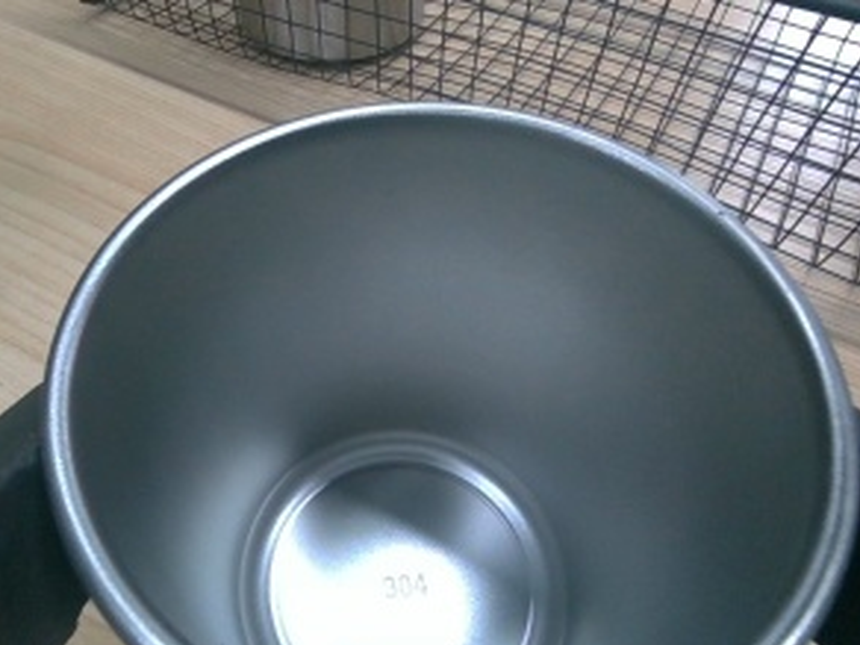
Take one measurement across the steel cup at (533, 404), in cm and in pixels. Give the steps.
True span ≈ 8.3 cm
Endpoints: (48, 404), (849, 404)
Span in the image = 849 - 48 = 801 px
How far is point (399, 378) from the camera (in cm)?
11.3
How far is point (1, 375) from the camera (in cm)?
19.3
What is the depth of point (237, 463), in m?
0.100
